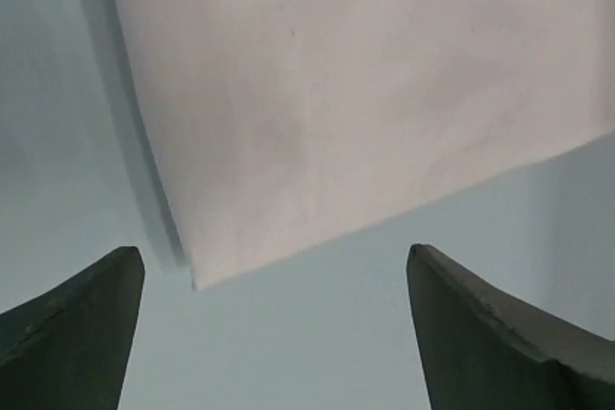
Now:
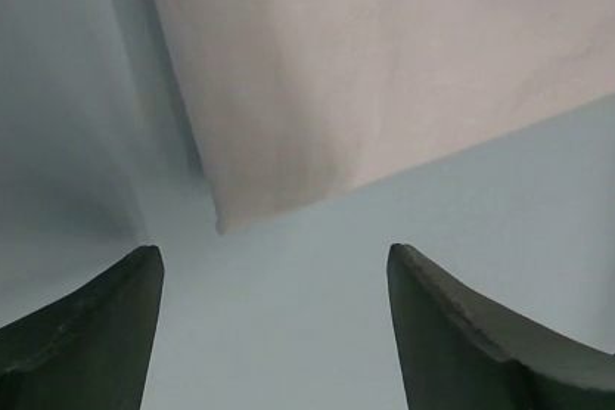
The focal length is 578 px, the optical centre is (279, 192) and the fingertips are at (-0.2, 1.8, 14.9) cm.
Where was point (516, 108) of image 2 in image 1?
[427, 187]
